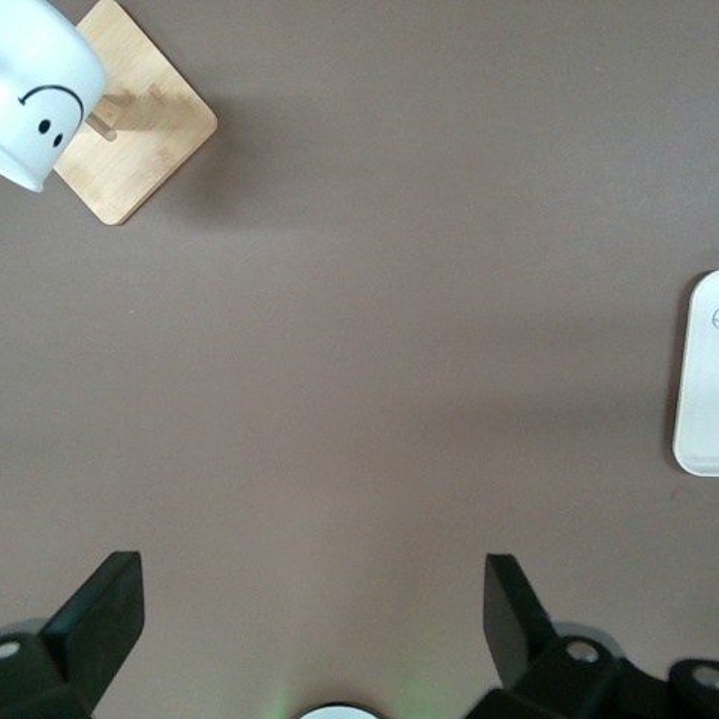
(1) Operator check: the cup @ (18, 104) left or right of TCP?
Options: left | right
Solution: left
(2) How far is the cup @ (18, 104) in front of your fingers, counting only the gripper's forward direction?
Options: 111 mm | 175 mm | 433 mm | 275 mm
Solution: 175 mm
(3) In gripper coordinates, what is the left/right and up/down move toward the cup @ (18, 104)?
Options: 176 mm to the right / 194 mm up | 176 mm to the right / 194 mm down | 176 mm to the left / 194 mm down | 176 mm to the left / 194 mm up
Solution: 176 mm to the left / 194 mm up
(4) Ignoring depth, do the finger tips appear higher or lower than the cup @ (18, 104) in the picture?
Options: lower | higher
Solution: lower
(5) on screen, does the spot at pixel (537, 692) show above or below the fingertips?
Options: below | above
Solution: below
